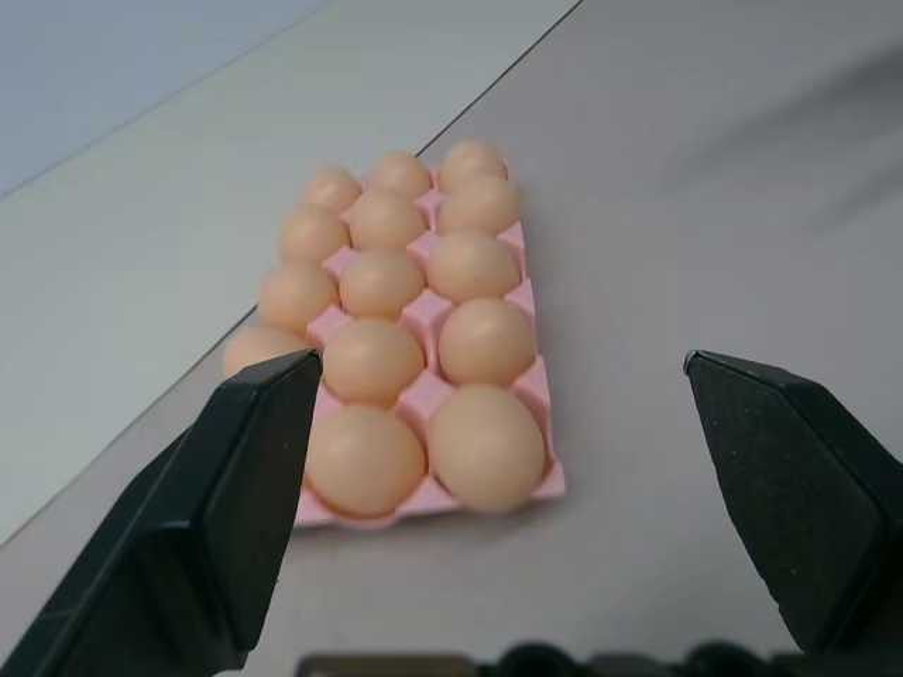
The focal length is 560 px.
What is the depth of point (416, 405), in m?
0.216
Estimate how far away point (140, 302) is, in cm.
35.1
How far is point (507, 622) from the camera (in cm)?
17.0
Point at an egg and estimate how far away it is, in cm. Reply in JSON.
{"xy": [484, 480], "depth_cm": 18.5}
